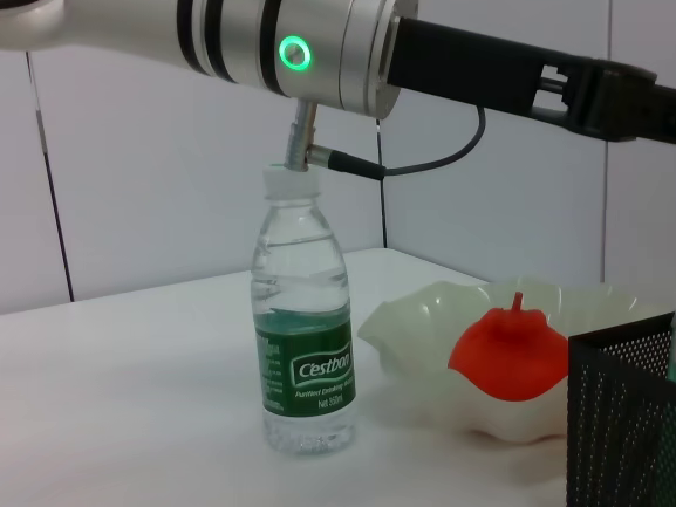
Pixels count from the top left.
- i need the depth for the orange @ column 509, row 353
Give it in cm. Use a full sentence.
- From the lens, the orange @ column 509, row 353 is about 44.6 centimetres away.
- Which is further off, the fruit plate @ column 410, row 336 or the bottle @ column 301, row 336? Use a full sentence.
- Looking at the fruit plate @ column 410, row 336 and the bottle @ column 301, row 336, the one further back is the fruit plate.
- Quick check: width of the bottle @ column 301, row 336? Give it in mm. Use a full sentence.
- To fit around the bottle @ column 301, row 336, the fingers should spread 58 millimetres.
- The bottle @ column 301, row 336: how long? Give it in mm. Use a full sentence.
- Tip to tip, the bottle @ column 301, row 336 measures about 171 millimetres.
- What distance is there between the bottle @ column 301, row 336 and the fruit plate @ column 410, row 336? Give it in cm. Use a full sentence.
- distance from the bottle @ column 301, row 336 to the fruit plate @ column 410, row 336 is roughly 14.4 centimetres
